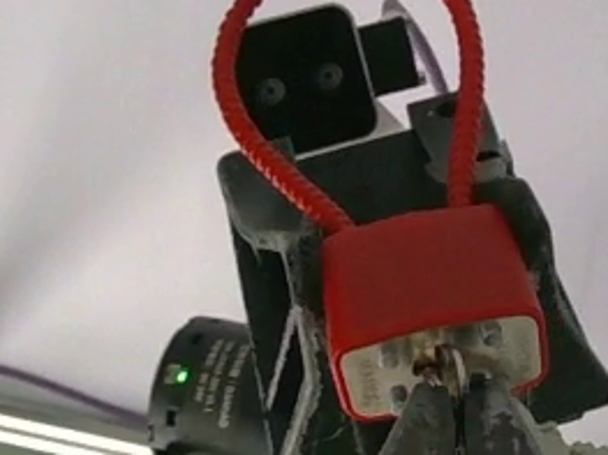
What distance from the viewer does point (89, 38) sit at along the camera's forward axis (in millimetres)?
808

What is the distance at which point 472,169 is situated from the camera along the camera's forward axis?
0.23 meters

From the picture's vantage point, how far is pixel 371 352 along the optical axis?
0.496 ft

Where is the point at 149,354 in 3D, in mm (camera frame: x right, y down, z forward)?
(-134, 115, 920)

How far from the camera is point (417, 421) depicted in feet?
0.38

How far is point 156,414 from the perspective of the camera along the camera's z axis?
33.8 centimetres

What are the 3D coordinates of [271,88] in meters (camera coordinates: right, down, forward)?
(-0.008, -0.041, 0.305)

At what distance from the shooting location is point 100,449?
3.069 feet

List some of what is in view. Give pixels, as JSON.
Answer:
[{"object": "small silvery key", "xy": [449, 370]}]

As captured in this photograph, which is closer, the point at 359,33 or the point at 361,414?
the point at 361,414

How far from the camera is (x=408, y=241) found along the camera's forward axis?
0.16 metres

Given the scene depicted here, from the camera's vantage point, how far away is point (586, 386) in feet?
0.68

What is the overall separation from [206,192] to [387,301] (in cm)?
68.9

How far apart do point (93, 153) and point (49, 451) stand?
293 mm

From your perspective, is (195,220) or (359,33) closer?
(359,33)

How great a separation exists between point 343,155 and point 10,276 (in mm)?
705

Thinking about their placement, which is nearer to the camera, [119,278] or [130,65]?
[130,65]
